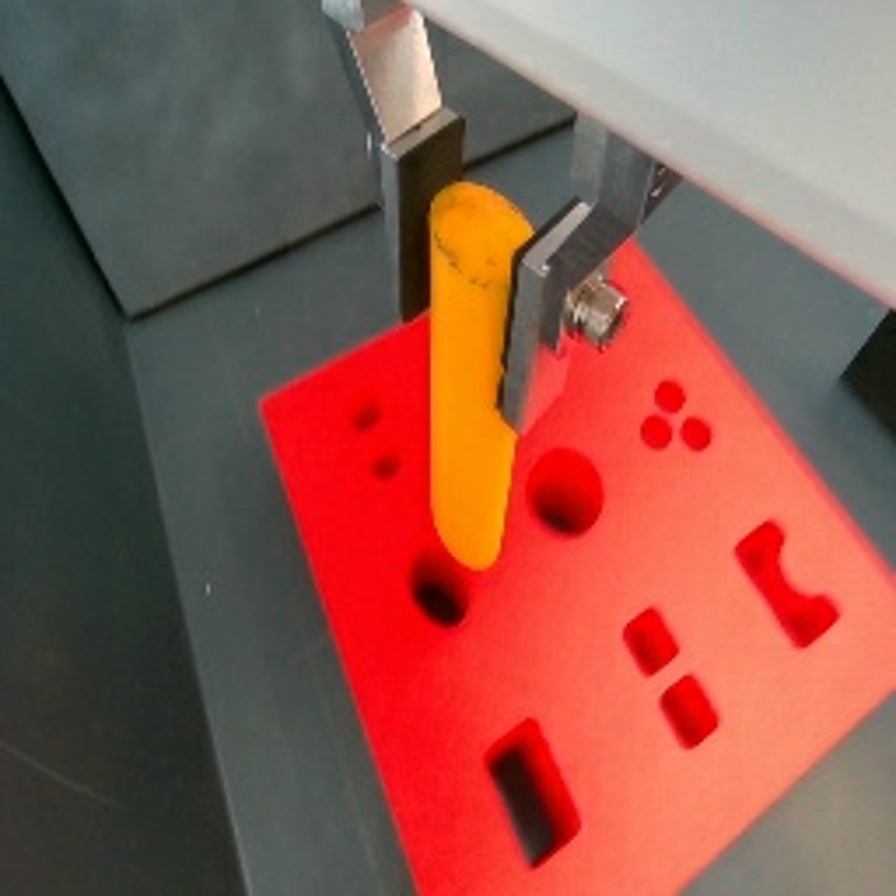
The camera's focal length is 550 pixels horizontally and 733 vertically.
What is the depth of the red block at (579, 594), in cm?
25.0
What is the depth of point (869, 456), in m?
0.329
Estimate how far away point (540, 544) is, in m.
0.252
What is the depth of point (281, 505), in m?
0.316
